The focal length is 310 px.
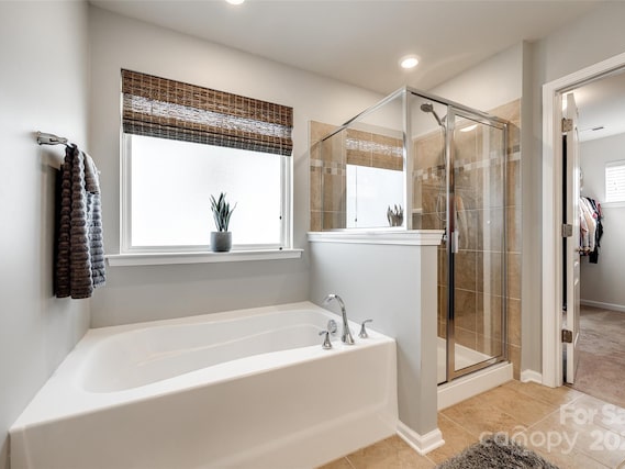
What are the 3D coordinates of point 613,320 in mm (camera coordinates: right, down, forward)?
(3613, 1027, 3567)

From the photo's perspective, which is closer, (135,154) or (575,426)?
(575,426)

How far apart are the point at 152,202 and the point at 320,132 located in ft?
4.76

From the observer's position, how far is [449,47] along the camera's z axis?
2276 mm

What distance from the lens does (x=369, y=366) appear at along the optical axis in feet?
5.23

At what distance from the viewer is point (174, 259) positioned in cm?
213

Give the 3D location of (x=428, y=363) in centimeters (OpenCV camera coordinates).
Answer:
(61, 67, 157)

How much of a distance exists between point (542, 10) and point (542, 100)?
55cm

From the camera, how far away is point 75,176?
1364 mm

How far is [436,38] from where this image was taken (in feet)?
7.18

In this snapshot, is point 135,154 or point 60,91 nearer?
point 60,91

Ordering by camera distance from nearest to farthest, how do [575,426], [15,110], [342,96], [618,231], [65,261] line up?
[15,110] → [65,261] → [575,426] → [342,96] → [618,231]

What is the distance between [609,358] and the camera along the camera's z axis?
2.48 m

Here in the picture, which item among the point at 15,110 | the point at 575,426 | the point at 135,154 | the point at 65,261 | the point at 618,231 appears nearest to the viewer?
the point at 15,110

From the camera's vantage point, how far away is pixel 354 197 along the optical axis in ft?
7.73

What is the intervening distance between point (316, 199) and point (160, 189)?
121 cm

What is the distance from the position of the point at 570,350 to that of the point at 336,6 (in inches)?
108

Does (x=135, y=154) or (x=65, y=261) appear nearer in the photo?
(x=65, y=261)

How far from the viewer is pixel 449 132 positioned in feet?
6.70

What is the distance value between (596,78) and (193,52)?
2.66 meters

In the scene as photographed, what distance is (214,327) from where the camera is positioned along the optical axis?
214cm

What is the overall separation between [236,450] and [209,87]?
2.24 meters

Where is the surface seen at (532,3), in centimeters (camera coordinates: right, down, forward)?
(133, -140, 182)
